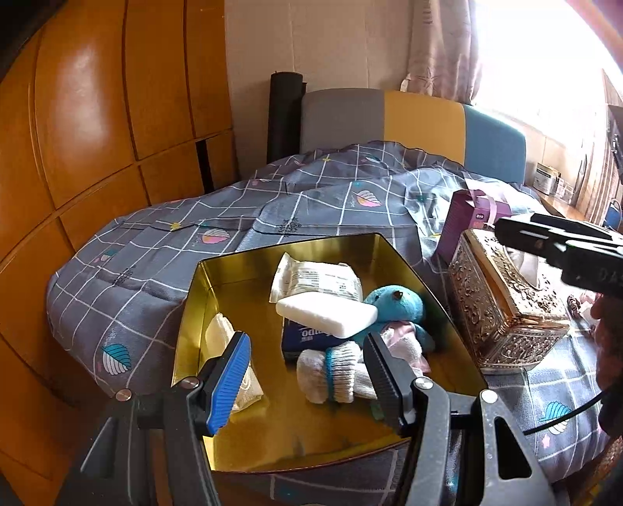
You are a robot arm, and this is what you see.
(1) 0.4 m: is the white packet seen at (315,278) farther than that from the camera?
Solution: Nope.
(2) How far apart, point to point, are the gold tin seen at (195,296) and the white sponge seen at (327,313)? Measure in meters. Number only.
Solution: 0.178
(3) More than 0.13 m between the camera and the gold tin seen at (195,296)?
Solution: Yep.
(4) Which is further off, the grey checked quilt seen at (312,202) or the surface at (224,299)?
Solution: grey checked quilt seen at (312,202)
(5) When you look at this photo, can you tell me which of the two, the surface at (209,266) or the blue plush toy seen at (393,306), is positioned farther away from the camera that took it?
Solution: surface at (209,266)
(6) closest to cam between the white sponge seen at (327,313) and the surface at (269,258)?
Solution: white sponge seen at (327,313)
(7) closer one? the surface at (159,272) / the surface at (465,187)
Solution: surface at (159,272)
